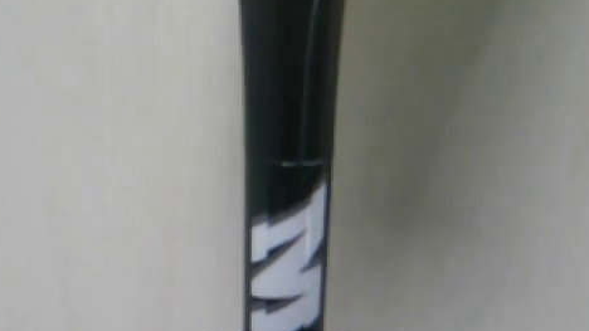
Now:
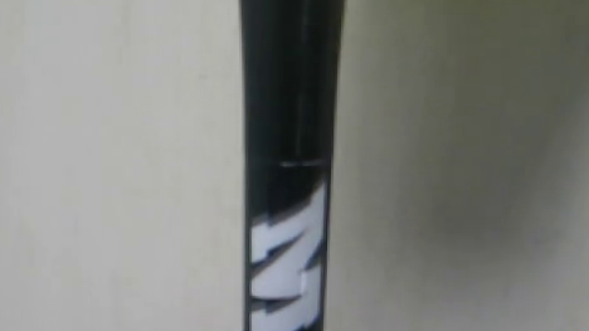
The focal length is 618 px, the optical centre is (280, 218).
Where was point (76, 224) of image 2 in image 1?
[4, 148]
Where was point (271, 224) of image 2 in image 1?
moved
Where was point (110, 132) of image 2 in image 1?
[39, 27]
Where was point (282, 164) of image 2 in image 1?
moved
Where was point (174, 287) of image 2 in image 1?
[133, 200]
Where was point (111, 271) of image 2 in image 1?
[53, 196]
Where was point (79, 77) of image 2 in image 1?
out of view
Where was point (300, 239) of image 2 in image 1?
moved
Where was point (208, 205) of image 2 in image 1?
[167, 92]
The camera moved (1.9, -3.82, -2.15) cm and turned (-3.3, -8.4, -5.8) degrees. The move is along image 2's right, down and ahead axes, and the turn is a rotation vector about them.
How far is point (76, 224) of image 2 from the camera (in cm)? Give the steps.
In image 1: (4, 148)
Lens distortion: small
With the camera's turn undone = (4, 148) rotated by (3.3, 8.4, 5.8) degrees = (114, 94)
Shift in y = 94 - 224 = -130 px
Pixels from centre = 94 - 218 = -124 px
Depth = (focal length * move down - pixels from centre * move ahead) / shift = (618 * (-3.82) - (-124) * (-2.15)) / (-130) = (-2360.76 - 266.6) / (-130) = -2627.36 / (-130) = 20.2 cm
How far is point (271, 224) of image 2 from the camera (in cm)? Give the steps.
In image 1: it moved, so can't triangulate
Estimated depth: about 8.5 cm
